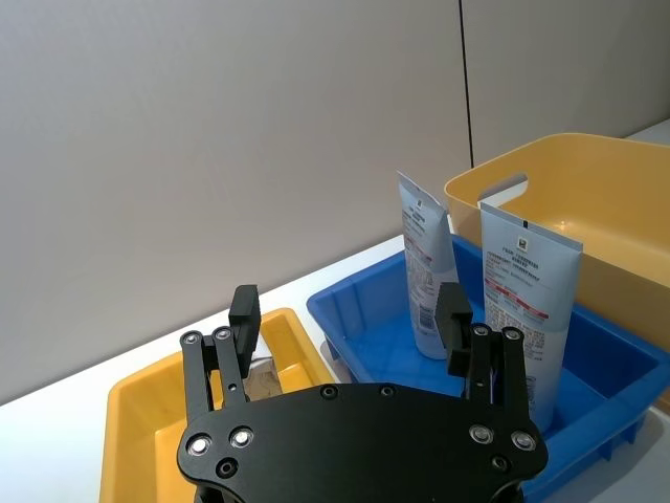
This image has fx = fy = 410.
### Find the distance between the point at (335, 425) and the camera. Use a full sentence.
The point at (335, 425) has a depth from the camera of 11.7cm.

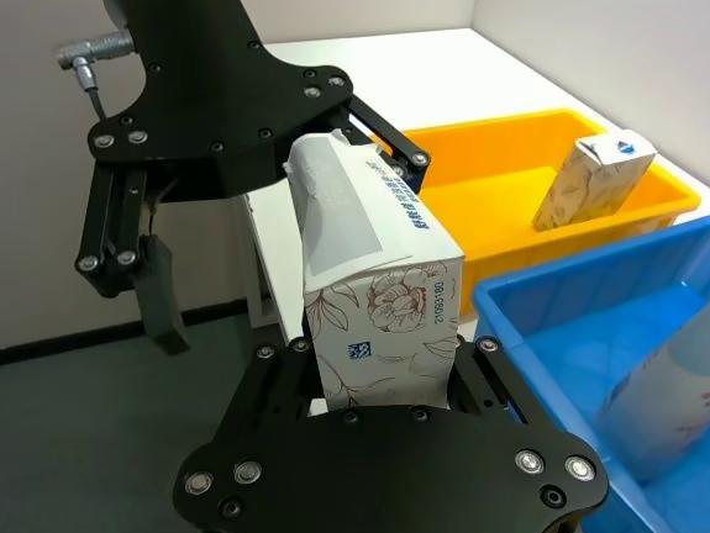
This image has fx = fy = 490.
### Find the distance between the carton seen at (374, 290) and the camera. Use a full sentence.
The carton seen at (374, 290) has a depth from the camera of 11.7cm.

